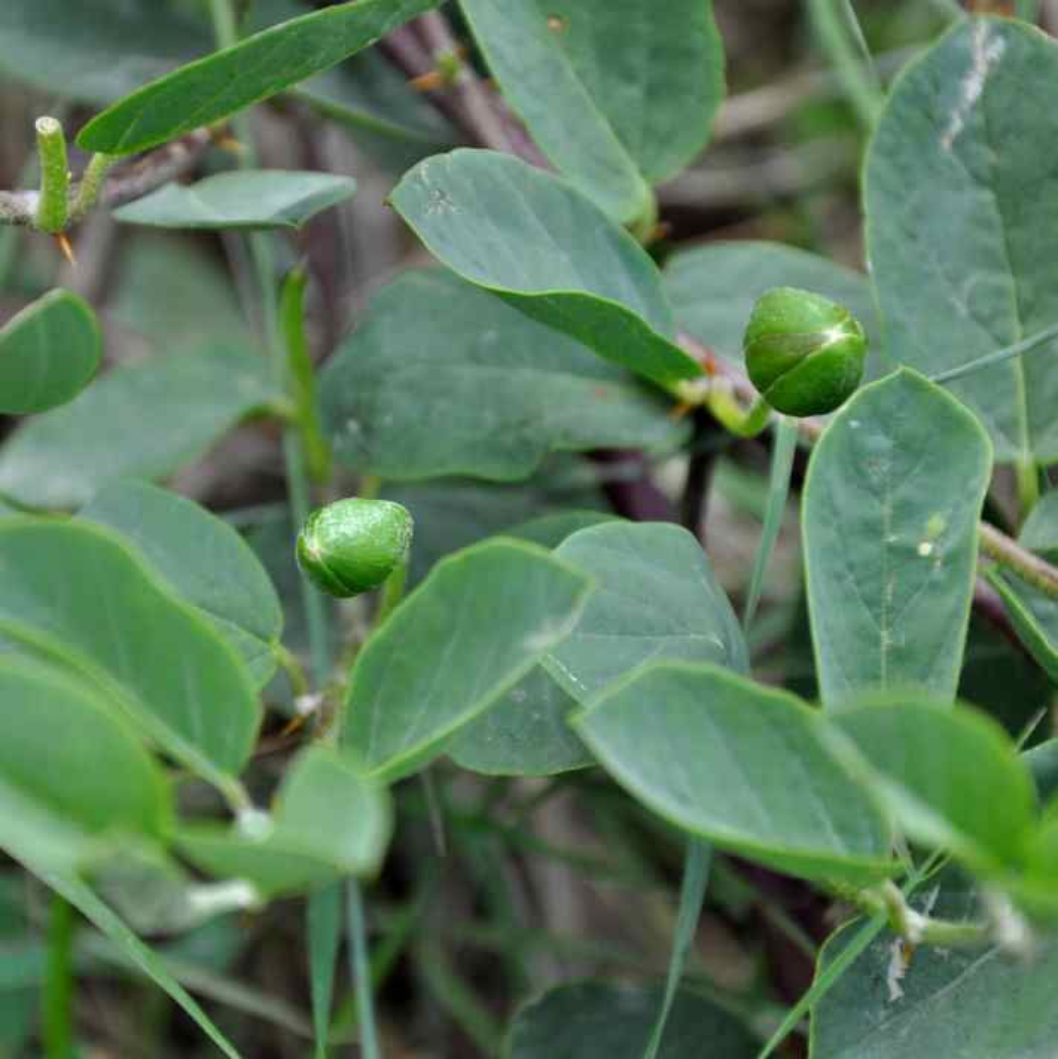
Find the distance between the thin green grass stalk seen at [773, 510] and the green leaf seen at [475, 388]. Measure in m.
approximately 0.054 meters
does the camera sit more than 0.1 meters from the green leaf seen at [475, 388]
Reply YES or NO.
YES
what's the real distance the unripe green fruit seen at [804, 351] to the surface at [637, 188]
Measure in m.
approximately 0.055 meters
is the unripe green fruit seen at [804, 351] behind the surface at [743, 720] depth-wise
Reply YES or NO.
YES
